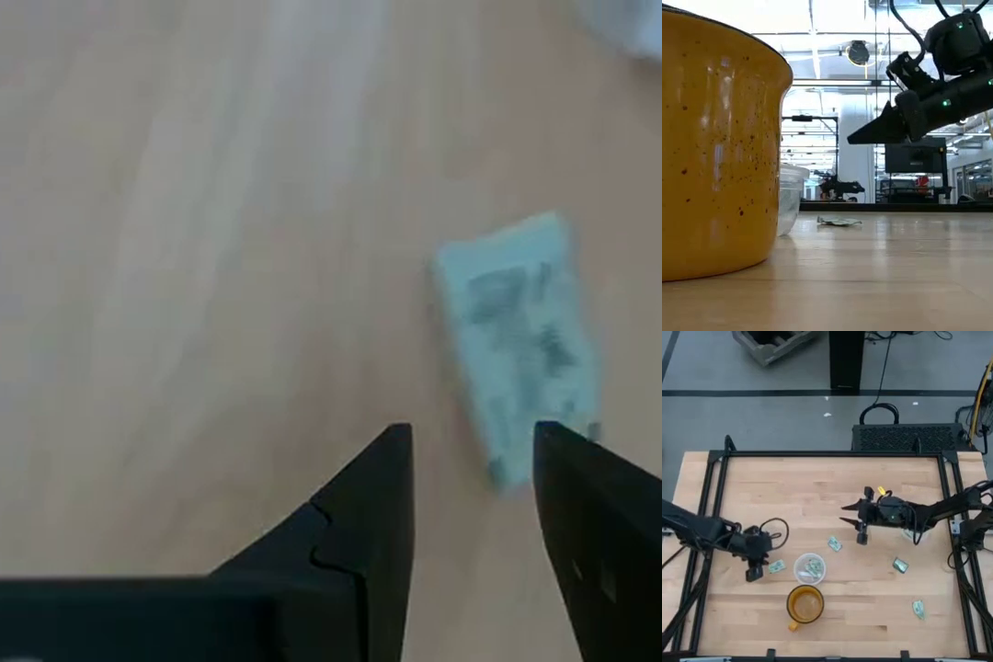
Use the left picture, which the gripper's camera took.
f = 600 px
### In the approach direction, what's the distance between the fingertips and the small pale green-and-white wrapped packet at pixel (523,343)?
4.0 cm

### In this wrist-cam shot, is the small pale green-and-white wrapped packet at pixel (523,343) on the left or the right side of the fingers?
right

